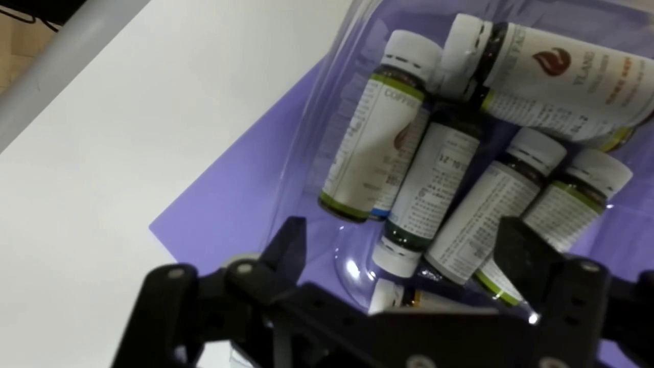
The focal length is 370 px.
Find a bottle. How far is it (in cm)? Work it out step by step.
Position in the image: (391, 100)
Endpoints: (338, 216), (420, 36)
Span in pixels = sqrt((420 - 338)**2 + (216 - 36)**2) = 198 px
Real span ~ 8.4 cm
Depth = focal length * real span / span in pixels = 370 * 8.4 / 198 = 15.7 cm
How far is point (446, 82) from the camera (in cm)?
15.7
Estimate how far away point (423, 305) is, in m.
0.177
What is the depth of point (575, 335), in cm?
7.9
